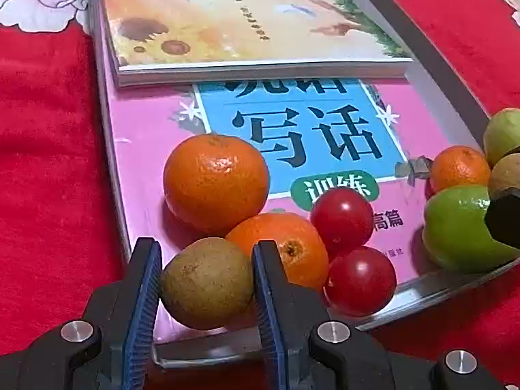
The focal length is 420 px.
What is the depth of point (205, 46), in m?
0.234
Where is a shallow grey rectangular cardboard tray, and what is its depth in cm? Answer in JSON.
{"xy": [455, 108], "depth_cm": 24.8}
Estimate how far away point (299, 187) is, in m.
0.197
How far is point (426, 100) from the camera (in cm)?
26.5
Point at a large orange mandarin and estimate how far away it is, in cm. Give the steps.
Location: (217, 176)
Edge pixels: (169, 209), (258, 152)
Apparent size = sqrt((258 - 169)^2 + (209 - 152)^2) = 106 px
Actual size ≈ 4.1 cm
Depth = focal length * actual size / apparent size = 420 * 4.1 / 106 = 16.2 cm
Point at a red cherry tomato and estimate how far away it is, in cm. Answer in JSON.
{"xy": [360, 283], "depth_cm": 14.4}
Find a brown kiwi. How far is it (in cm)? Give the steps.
Location: (209, 280)
Edge pixels: (168, 311), (247, 257)
Apparent size = sqrt((247 - 168)^2 + (311 - 257)^2) = 96 px
Actual size ≈ 2.6 cm
Depth = focal length * actual size / apparent size = 420 * 2.6 / 96 = 11.4 cm
